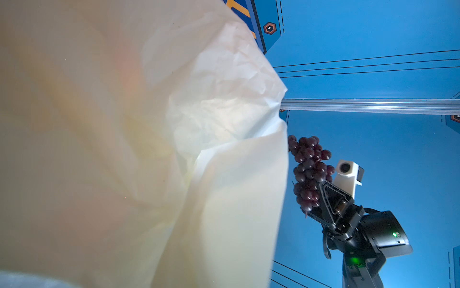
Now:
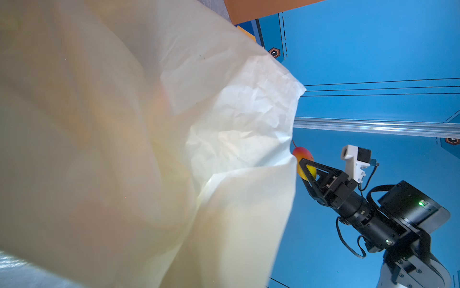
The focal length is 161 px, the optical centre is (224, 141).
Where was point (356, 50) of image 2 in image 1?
[360, 21]
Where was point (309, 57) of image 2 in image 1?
[308, 31]
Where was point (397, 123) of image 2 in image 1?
[400, 102]
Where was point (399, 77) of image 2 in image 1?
[405, 50]
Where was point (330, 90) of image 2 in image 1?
[331, 69]
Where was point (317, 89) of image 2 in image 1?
[316, 68]
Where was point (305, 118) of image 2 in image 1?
[304, 99]
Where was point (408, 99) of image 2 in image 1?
[414, 75]
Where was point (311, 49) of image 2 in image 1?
[310, 22]
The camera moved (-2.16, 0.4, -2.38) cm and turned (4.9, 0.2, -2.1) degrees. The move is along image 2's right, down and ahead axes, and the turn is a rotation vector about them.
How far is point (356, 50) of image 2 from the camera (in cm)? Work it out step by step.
Match in image 1: (360, 21)
Lens distortion: small, but non-square pixels can throw off triangulation
Estimated depth ≈ 52.6 cm
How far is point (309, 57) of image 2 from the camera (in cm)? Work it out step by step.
Match in image 1: (308, 31)
Lens distortion: small, but non-square pixels can throw off triangulation
Estimated depth ≈ 59.3 cm
